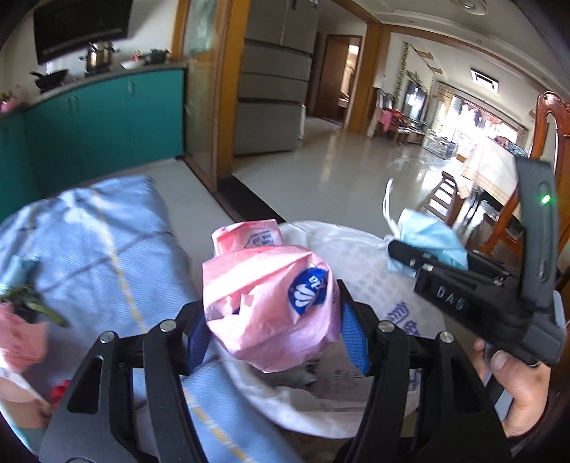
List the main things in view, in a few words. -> Crumpled wrappers, white printed bag, patterned cloth, black gripper, hand, cabinets, wooden chairs
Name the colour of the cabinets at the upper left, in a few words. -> Teal green
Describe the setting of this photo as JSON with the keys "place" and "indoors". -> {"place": "home with a kitchen area", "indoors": true}
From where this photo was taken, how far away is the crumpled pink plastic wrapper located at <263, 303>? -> 8.1cm.
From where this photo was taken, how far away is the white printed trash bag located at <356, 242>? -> 31.8cm.
